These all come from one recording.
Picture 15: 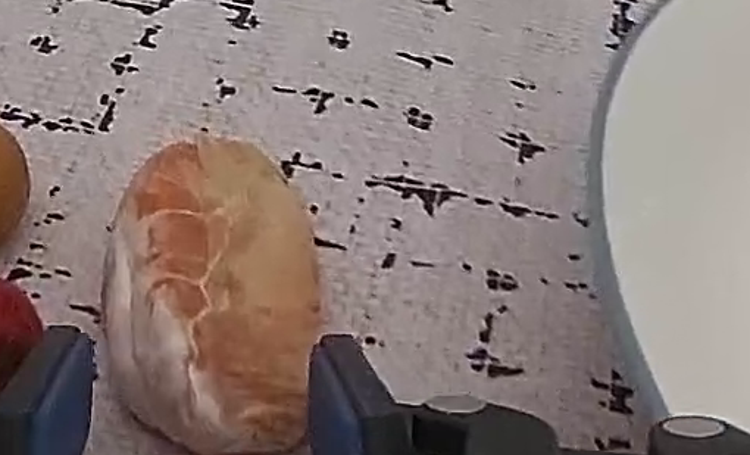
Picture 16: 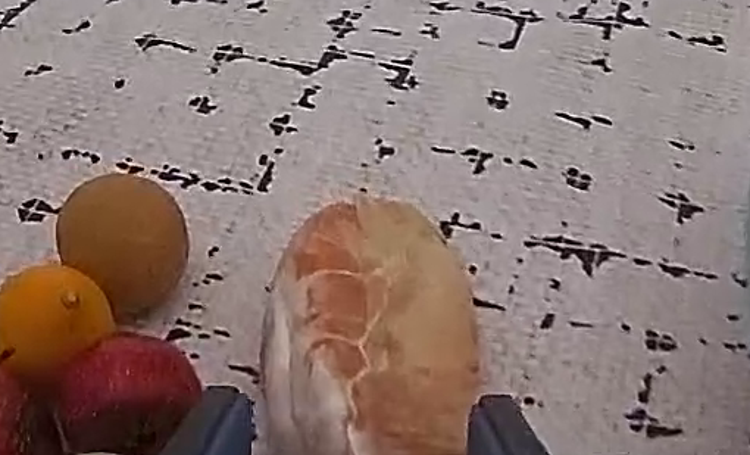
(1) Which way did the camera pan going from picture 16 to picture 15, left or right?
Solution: right
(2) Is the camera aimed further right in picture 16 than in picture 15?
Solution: no
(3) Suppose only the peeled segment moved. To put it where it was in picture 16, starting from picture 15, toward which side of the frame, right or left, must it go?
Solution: right
